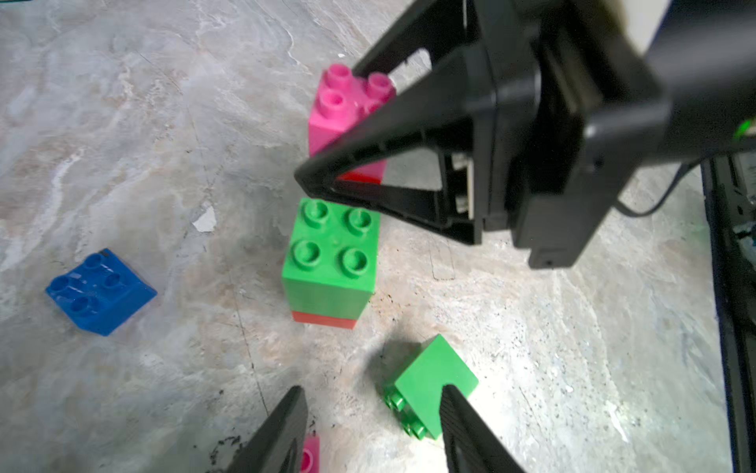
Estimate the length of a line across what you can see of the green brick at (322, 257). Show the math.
Actual size: about 3.2 cm
Endpoints: (287, 251), (376, 268)
Size in pixels = sqrt((376 - 287)^2 + (268 - 251)^2) = 91 px
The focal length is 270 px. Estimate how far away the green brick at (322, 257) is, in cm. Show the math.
Distance = focal length * actual size / size in pixels = 270 * 3.2 / 91 = 9.5 cm
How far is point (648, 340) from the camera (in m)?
0.214
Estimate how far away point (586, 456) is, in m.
0.168
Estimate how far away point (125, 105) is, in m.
0.229
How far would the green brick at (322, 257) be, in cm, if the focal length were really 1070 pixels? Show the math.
Distance = focal length * actual size / size in pixels = 1070 * 3.2 / 91 = 37.6 cm
